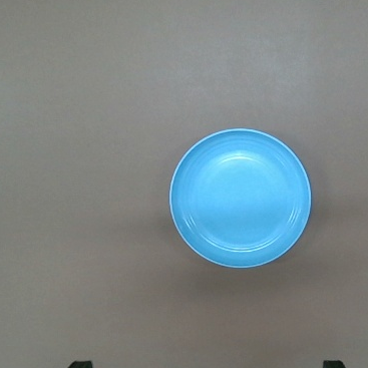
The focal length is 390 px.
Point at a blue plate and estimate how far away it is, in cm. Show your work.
Location: (241, 197)
Endpoints: (190, 148), (290, 248)
Size in pixels = √((290 - 190)² + (248 - 148)²) = 141 px
True size ≈ 19.9 cm
Distance = focal length × true size / size in pixels = 390 × 19.9 / 141 = 55.0 cm
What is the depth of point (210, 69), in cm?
52.9
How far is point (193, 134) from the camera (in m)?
0.550
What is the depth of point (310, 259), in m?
0.582
